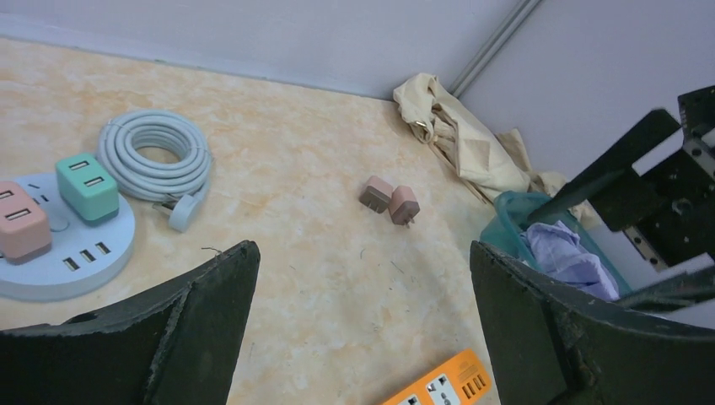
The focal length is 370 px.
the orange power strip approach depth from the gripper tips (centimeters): 2
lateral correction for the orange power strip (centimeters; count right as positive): 10
